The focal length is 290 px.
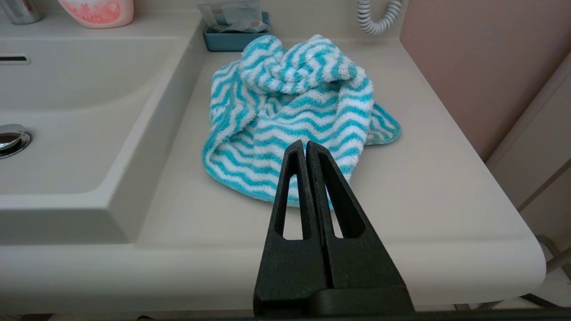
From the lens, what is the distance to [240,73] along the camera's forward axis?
34.8cm

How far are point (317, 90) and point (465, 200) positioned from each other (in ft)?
0.629

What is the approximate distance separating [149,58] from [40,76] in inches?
7.23

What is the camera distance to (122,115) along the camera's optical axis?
454mm

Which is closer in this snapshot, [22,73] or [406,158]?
[406,158]

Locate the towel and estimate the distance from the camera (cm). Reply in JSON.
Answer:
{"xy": [294, 112], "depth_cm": 33.1}

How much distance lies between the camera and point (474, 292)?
0.253 metres

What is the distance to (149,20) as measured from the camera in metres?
0.467

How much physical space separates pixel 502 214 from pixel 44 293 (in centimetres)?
41.9

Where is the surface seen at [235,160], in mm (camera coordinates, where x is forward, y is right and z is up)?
(321, -56, 2)

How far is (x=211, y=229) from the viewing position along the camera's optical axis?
27.5 centimetres

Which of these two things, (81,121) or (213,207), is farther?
(81,121)

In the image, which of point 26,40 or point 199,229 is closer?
point 199,229

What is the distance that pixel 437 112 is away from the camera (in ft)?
1.259

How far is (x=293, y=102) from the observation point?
333 millimetres

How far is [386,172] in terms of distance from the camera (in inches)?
12.48

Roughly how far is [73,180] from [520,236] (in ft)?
1.646

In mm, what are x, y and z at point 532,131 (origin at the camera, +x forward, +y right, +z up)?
(579, 496, 61)
